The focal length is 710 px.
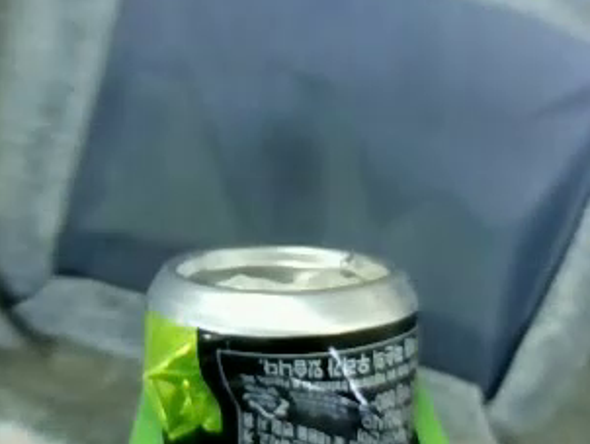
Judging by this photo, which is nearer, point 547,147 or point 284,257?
point 284,257

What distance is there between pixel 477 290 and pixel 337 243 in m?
0.065

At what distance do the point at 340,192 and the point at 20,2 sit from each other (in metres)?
0.142

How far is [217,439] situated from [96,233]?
0.182 meters

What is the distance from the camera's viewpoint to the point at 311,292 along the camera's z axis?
12.1 cm

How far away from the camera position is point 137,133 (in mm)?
272

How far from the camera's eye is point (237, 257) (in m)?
0.137

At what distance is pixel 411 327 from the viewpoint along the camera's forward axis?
12.6 centimetres

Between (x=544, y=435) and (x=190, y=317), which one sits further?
(x=544, y=435)

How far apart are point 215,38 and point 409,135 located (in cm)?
8.3

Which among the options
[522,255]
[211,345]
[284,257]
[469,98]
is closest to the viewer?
[211,345]

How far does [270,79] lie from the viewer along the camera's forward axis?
0.877ft

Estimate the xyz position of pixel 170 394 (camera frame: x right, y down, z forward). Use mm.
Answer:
(-21, 30, 121)

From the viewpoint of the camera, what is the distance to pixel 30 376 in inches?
10.48

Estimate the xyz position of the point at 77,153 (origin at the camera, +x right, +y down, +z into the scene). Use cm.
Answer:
(-8.5, -2.7, 27.3)

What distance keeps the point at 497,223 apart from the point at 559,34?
81 mm

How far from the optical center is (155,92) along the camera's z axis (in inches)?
10.51

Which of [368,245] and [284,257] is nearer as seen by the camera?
[284,257]

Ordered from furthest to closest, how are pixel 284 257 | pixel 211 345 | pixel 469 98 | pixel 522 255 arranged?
pixel 522 255 > pixel 469 98 > pixel 284 257 > pixel 211 345

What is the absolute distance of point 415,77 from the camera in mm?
268

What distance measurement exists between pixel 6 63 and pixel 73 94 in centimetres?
2.9

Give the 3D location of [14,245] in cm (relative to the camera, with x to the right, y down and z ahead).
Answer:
(-11.4, 1.0, 27.7)

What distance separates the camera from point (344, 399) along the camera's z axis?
11.6cm
